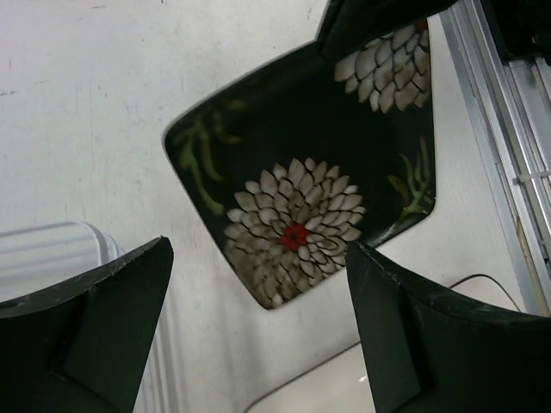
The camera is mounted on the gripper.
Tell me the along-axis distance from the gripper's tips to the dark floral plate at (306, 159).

0.109 m.

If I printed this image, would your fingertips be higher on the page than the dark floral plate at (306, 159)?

No.

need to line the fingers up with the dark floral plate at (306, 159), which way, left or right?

Right.

